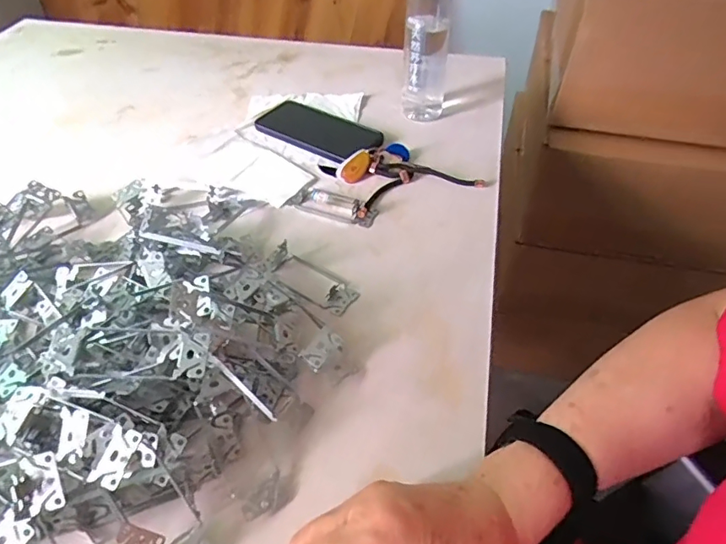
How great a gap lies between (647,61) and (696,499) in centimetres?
62.9

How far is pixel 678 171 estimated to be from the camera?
753mm

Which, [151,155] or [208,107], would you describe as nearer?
[151,155]

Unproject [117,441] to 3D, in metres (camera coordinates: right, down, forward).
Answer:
(-0.148, 0.102, 0.305)

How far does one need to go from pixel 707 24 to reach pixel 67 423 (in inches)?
32.24

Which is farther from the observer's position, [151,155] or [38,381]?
[151,155]

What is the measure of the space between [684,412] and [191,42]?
0.883 m

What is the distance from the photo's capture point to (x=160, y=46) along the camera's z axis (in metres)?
0.848

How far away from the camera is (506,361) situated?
1.192 meters

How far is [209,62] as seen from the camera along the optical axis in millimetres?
826

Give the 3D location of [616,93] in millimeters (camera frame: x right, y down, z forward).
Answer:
(389, -274, 772)

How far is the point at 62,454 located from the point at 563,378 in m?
1.086

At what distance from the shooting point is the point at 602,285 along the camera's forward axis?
95.9cm

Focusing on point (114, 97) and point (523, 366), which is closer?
point (114, 97)

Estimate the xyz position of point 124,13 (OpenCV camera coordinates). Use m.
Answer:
(-0.665, -0.719, 1.405)

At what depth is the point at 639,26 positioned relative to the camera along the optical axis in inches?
27.20

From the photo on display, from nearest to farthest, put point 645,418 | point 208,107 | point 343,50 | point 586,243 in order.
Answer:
point 645,418, point 208,107, point 343,50, point 586,243

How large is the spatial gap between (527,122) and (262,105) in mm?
622

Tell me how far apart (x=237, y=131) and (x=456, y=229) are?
1.061ft

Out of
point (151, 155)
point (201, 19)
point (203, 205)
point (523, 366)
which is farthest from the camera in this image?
point (201, 19)

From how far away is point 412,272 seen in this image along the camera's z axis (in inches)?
19.79

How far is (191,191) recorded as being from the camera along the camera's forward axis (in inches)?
22.30

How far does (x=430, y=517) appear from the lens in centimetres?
27.4
